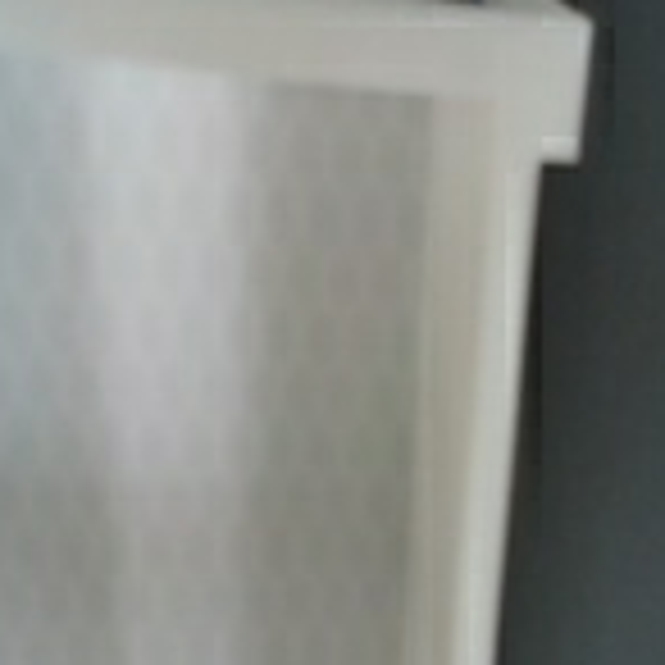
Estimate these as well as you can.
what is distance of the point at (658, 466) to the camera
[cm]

12 cm.

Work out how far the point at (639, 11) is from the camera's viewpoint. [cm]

11 cm.

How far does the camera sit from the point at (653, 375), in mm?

121 mm.

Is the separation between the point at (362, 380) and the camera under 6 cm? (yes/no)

No.

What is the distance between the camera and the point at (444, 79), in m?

0.07 m.

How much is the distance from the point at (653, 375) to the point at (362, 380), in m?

0.05 m.

